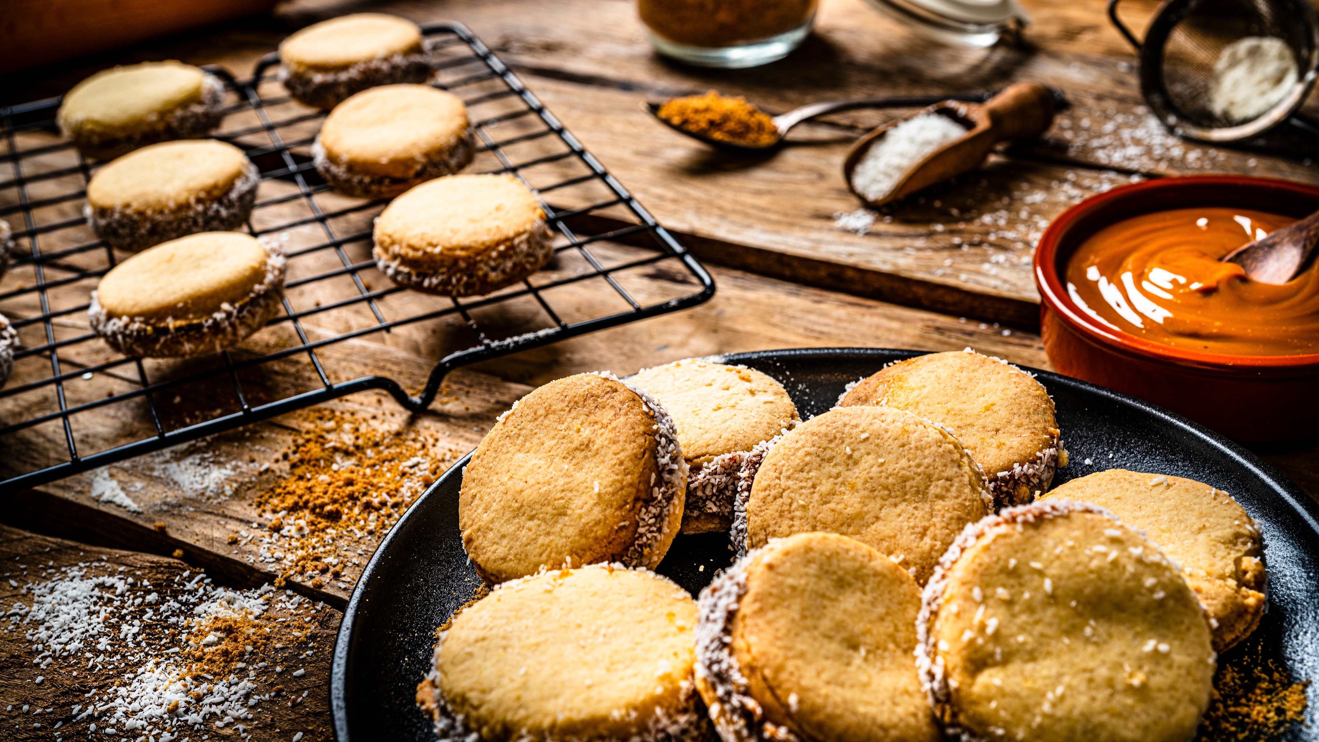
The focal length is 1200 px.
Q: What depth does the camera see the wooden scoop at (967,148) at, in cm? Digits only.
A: 44.8
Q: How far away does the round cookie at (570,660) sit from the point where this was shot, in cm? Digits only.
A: 26.1
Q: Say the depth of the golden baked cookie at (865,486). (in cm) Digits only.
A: 28.4
